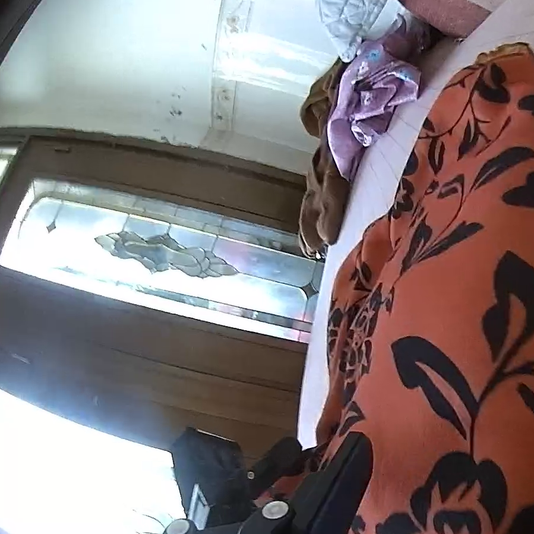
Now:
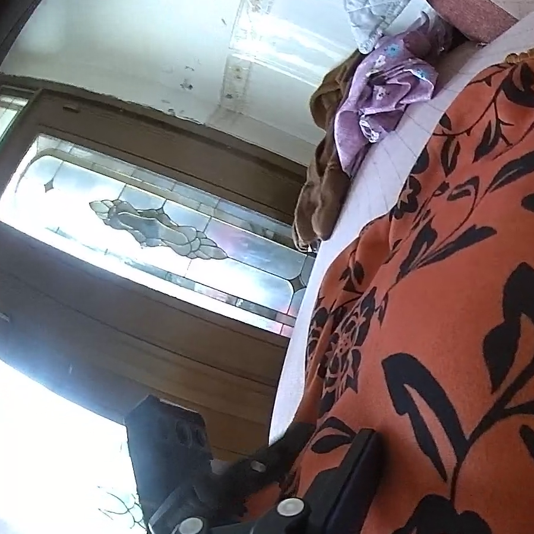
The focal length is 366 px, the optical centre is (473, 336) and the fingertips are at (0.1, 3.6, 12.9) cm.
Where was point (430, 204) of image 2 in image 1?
[424, 202]
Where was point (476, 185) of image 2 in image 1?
[461, 182]
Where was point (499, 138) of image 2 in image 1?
[479, 135]
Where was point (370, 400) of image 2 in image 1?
[383, 381]
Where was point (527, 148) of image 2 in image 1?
[503, 145]
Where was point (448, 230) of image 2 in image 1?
[441, 226]
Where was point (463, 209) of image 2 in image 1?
[452, 206]
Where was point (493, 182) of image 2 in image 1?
[477, 180]
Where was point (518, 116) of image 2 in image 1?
[493, 113]
